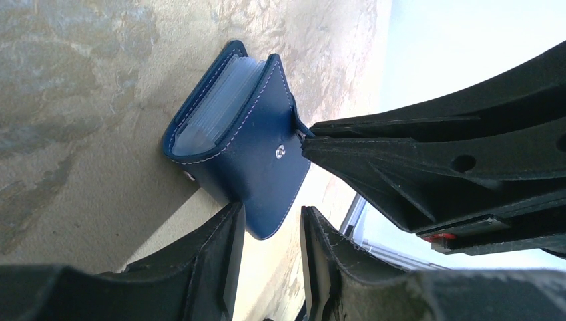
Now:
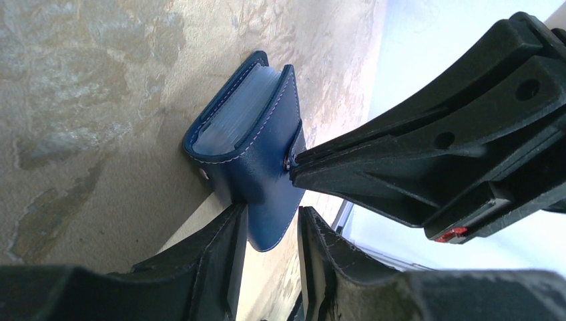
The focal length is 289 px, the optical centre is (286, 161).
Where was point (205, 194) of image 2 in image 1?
[191, 189]
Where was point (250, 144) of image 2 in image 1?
[231, 140]
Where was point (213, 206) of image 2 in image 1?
[201, 202]
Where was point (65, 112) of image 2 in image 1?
[28, 105]
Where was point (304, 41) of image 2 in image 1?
[296, 35]
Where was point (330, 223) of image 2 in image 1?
[338, 223]
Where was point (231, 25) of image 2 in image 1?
[211, 19]
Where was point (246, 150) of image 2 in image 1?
[228, 146]
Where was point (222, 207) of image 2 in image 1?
[213, 203]
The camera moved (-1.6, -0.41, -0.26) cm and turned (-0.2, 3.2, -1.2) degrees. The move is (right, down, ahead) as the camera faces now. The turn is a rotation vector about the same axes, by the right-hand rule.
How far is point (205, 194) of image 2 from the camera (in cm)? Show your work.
In image 1: (191, 189)
Lens distortion: small
Corrected for the turn = (191, 189) rotated by (0.2, -3.2, 1.2) degrees = (172, 186)
Disparity in x = 172 - 205 = -33 px
Pixels from centre = 172 - 286 = -114 px
Depth = (focal length * move right - pixels from centre * move ahead) / disparity = (289 * (-1.6) - (-114) * (-0.26)) / (-33) = (-462.4 - 29.64) / (-33) = -492.04 / (-33) = 14.9 cm
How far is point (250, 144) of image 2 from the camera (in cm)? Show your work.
In image 1: (231, 140)
Lens distortion: small
Corrected for the turn = (231, 140) rotated by (0.2, -3.2, 1.2) degrees = (215, 137)
Disparity in x = 215 - 250 = -35 px
Pixels from centre = 215 - 286 = -71 px
Depth = (focal length * move right - pixels from centre * move ahead) / disparity = (289 * (-1.6) - (-71) * (-0.26)) / (-35) = (-462.4 - 18.46) / (-35) = -480.86 / (-35) = 13.7 cm
